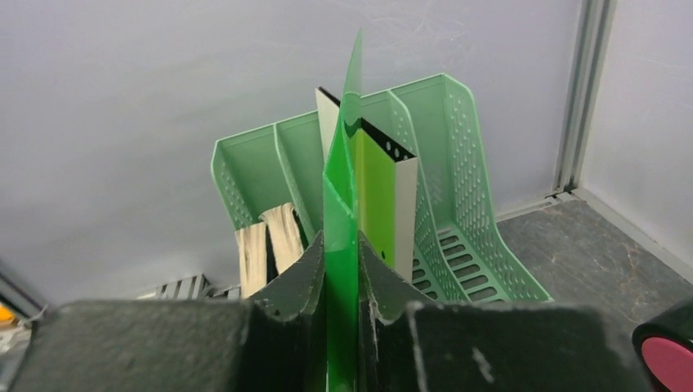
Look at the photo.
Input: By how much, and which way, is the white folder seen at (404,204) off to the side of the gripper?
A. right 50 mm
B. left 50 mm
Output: A.
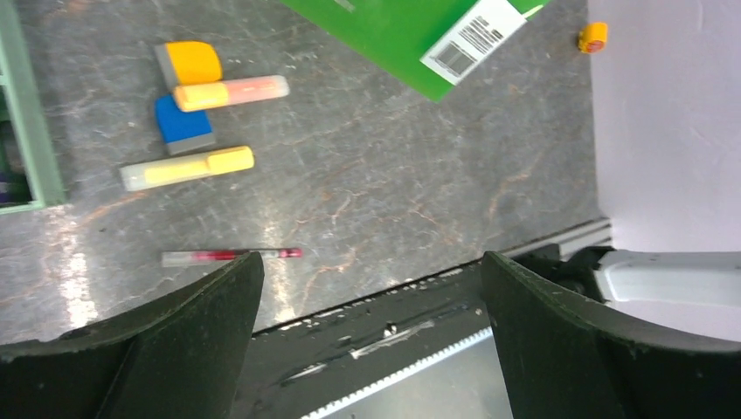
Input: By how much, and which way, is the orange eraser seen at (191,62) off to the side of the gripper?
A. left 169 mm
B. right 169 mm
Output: A.
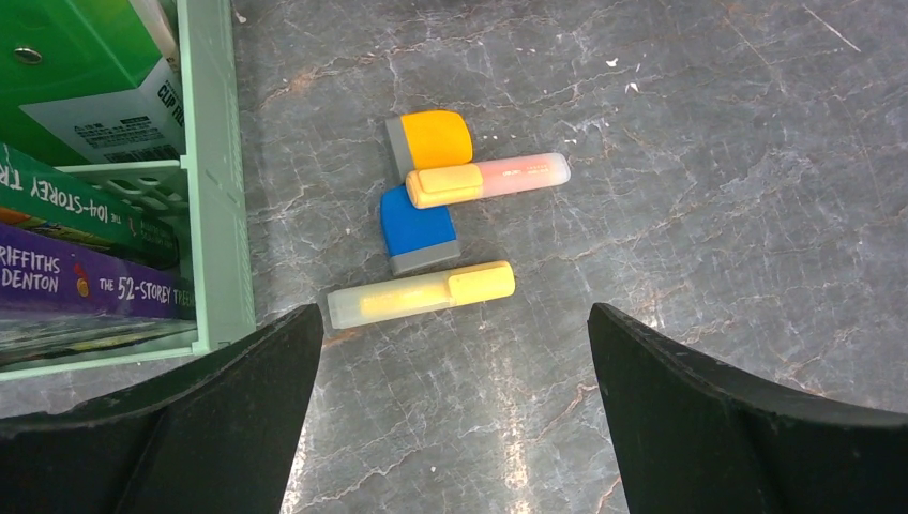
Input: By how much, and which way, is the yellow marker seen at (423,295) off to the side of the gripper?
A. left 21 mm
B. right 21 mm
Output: A.
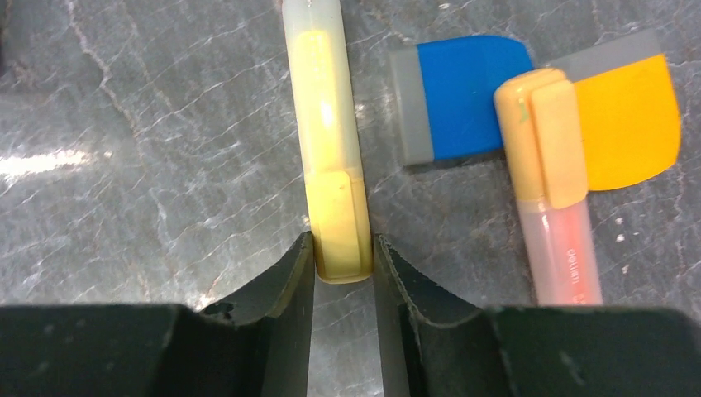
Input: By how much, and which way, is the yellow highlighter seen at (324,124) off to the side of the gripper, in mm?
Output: Left 8 mm
